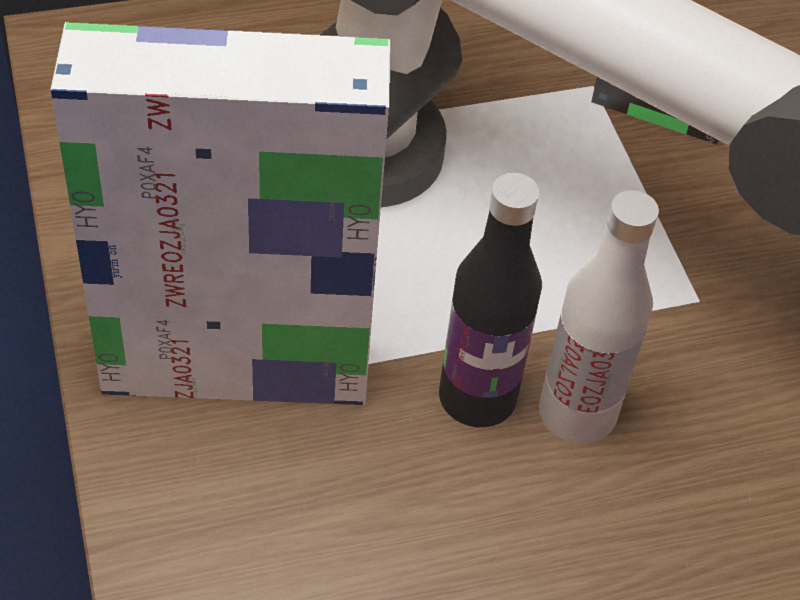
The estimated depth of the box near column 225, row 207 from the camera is 946 mm.
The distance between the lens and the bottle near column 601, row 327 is 1005 mm.
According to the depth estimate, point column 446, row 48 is 1186 mm from the camera.
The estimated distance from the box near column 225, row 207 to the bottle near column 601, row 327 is 264 mm.
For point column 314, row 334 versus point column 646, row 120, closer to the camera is point column 314, row 334.
